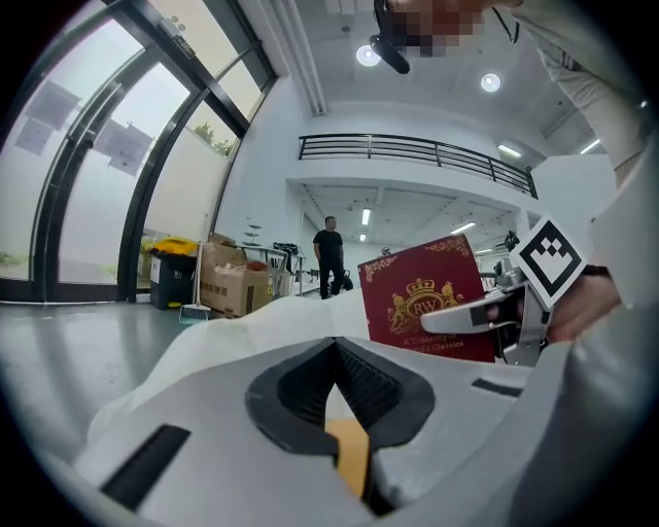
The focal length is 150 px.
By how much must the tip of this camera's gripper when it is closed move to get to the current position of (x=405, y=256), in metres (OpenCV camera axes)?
(0.097, -0.060, 0.098)

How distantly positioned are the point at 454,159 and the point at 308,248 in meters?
4.93

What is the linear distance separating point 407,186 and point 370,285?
3.25 meters

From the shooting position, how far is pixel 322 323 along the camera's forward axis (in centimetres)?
42.3

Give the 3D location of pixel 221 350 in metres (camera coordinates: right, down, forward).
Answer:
(-0.226, 0.185, 0.259)

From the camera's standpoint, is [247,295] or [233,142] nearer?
[247,295]

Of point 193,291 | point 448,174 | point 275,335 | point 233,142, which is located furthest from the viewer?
point 448,174

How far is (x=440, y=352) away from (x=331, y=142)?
4106 mm

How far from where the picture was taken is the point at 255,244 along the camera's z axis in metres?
1.94

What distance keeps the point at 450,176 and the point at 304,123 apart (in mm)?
3714

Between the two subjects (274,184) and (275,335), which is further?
(274,184)

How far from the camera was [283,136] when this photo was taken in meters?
2.58

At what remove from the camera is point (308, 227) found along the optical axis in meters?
5.23

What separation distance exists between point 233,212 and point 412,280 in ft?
7.47

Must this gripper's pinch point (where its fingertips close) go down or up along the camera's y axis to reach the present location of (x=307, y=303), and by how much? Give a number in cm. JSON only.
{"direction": "down", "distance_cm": 7.1}

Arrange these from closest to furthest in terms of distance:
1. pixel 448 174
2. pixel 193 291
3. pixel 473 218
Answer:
pixel 193 291, pixel 448 174, pixel 473 218

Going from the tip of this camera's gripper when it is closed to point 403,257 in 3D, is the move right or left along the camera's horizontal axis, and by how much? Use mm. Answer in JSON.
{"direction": "right", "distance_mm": 95}

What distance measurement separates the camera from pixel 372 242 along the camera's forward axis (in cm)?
690.9

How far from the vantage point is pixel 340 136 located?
9.975 feet

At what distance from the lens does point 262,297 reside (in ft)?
4.72

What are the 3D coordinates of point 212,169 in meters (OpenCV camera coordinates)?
(-1.605, -1.260, 1.628)

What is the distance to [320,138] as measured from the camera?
3.15 m

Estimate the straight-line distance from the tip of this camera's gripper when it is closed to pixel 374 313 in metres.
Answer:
0.12

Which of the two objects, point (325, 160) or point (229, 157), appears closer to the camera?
point (229, 157)

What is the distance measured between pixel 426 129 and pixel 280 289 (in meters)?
5.10

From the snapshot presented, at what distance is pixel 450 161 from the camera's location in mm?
2596

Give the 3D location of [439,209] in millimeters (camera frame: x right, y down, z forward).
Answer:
(3010, -1458, 3699)
